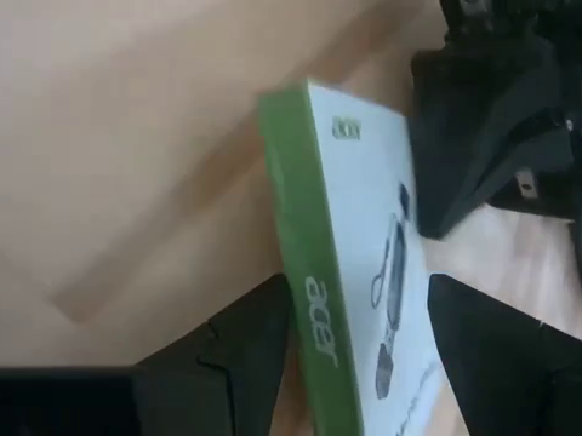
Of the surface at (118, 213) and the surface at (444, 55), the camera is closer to the surface at (118, 213).
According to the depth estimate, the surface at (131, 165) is 8.8 cm from the camera.
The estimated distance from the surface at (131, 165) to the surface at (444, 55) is 11.8 cm.
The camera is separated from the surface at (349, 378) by 10.0 cm.
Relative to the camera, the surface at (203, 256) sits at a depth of 9.9 cm.
